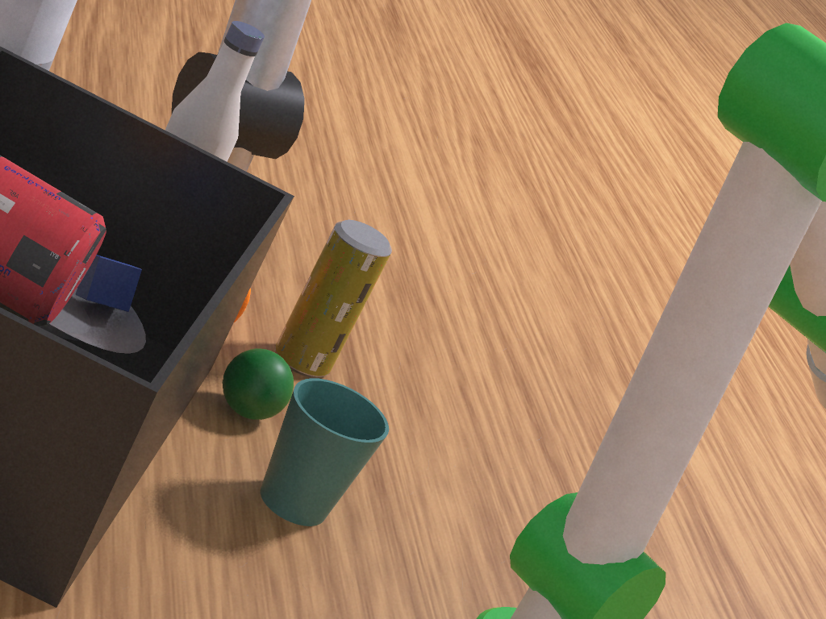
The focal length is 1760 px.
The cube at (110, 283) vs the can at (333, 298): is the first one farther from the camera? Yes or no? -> No
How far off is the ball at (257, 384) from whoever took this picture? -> I'd say 1.38 m.
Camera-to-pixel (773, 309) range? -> It's about 1.28 m away.
